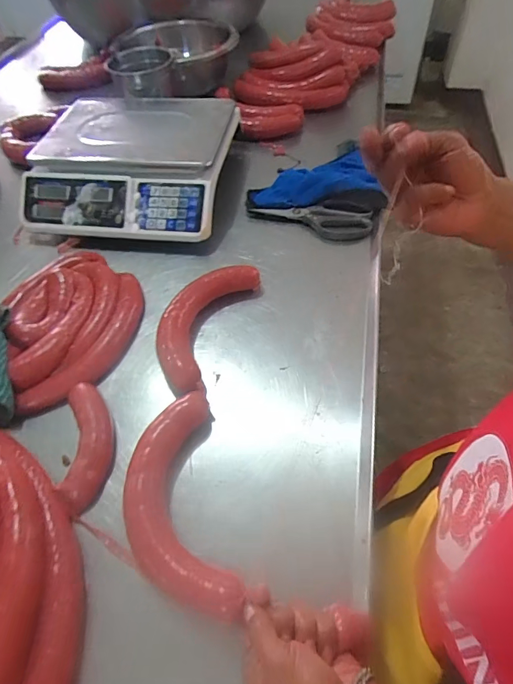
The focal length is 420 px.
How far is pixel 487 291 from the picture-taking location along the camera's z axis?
1.625 m

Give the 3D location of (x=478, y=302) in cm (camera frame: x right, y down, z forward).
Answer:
(86.0, -15.3, 161.7)

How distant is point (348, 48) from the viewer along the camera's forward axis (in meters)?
1.067

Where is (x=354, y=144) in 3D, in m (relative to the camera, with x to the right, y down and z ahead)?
(0.179, -0.362, 0.764)

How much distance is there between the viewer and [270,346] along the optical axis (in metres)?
0.569

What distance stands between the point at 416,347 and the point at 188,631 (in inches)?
52.07

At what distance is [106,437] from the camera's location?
1.551 ft

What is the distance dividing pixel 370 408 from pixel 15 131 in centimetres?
89.9

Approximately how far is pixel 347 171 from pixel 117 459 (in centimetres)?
58.1

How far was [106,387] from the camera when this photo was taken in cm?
52.9

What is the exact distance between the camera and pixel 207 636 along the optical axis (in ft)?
1.277

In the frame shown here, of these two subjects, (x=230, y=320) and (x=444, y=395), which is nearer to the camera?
(x=230, y=320)

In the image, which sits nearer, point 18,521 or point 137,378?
point 18,521

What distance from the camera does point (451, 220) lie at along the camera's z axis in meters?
0.376

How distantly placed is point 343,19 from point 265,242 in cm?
92.0

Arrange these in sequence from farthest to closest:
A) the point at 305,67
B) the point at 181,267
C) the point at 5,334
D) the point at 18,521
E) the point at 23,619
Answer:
the point at 305,67, the point at 181,267, the point at 5,334, the point at 18,521, the point at 23,619

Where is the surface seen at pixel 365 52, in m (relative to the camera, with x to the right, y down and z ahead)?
(0.276, -0.732, 1.054)

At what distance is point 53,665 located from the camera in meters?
0.348

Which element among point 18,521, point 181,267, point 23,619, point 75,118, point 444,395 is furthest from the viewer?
point 444,395

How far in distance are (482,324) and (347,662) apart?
4.961 feet

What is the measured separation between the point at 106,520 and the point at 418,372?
4.122 feet

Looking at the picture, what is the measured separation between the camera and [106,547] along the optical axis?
425 mm

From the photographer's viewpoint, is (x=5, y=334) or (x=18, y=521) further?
(x=5, y=334)
